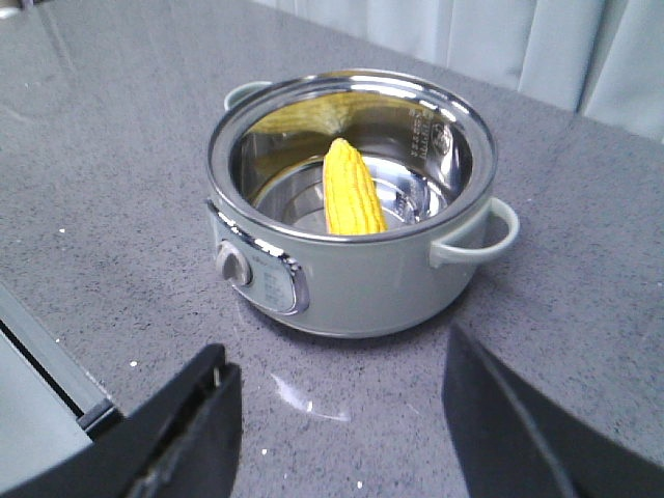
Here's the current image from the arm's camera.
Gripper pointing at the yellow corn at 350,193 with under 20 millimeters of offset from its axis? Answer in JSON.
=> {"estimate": false}
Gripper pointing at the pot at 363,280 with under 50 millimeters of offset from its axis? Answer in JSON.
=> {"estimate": false}
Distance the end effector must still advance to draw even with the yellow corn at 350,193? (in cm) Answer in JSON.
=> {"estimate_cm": 32.6}
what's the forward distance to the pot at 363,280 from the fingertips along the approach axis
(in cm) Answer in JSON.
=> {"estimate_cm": 23.1}
